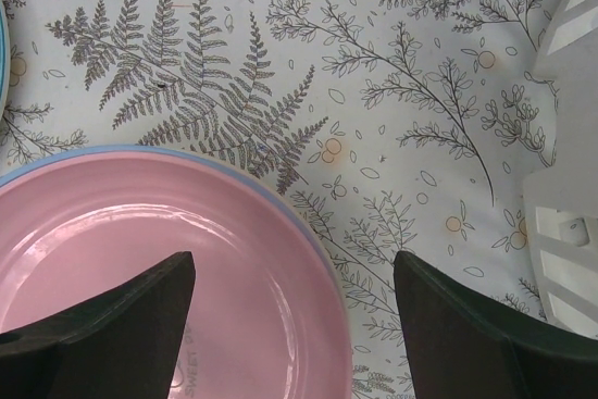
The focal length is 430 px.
Input: Determine the left-right offset of the pink plate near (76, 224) from the fingertips. (Unit: millimetres) Just the number. Count right as positive.
Output: -104
Input: I want to know how far the pink plate is from the camera. (Unit: millimetres) Just the number.
Output: 203
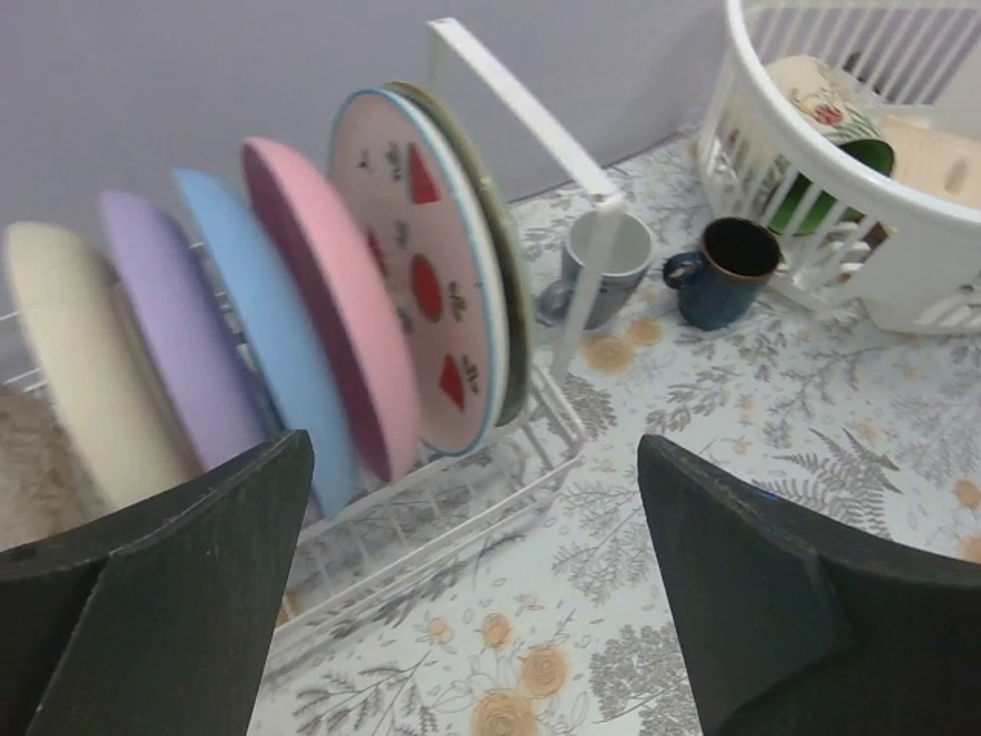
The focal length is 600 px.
Input: Determine the left-right offset of the blue plate near (284, 344) from the fingertips. (Unit: millimetres) Just the number. Use signs: + is right.
Output: -78
Input: I want to know how far the blue plate near (284, 344) is from the camera. (Unit: millimetres) Just the number.
Output: 244
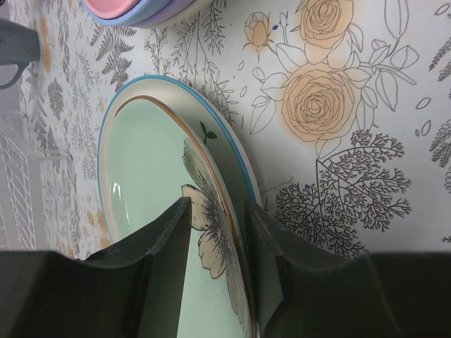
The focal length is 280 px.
Input: Determine the left-right offset of the grey mug from the fingertips. (Unit: millimetres) Just the number. Use signs: + is right.
Output: -281
Input: I want to know how far the grey mug is from the camera. (Unit: millimetres) Just the number.
Output: 382
